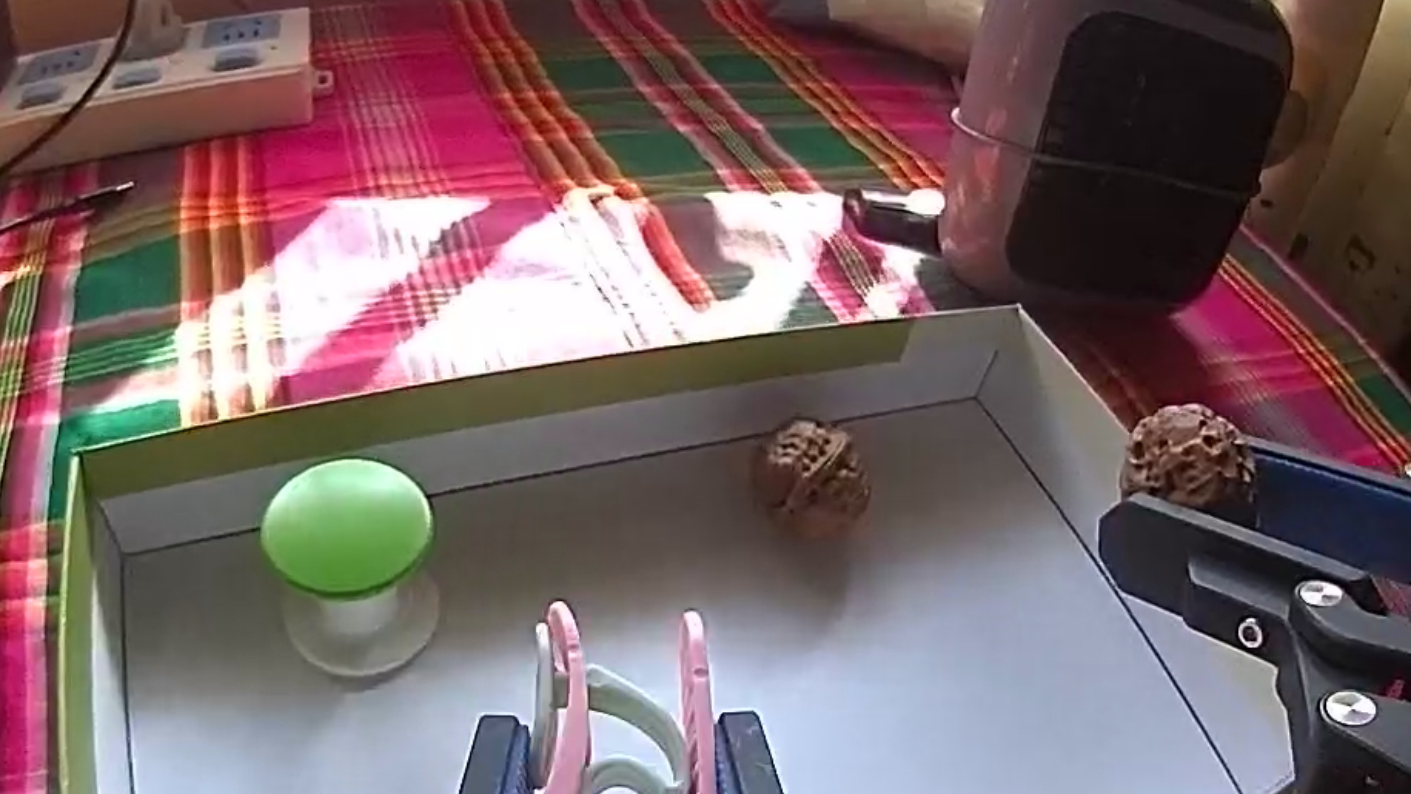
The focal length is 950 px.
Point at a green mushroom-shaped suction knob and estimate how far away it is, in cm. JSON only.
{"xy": [348, 558], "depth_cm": 17.0}
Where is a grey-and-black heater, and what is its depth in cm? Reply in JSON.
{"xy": [1119, 111], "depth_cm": 24.2}
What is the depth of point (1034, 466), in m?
0.25
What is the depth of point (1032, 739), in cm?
19.5
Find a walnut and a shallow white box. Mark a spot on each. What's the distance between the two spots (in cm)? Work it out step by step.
Walnut: at (814, 477), depth: about 20.7 cm
Shallow white box: at (941, 674), depth: about 20.4 cm
Difference across the image: about 5.4 cm
Depth difference = 20.7 - 20.4 = 0.3 cm
Straight-line distance = sqrt(difference across the image^2 + depth difference^2) = sqrt(5.4^2 + 0.3^2) = 5.4 cm
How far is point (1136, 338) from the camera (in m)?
0.31
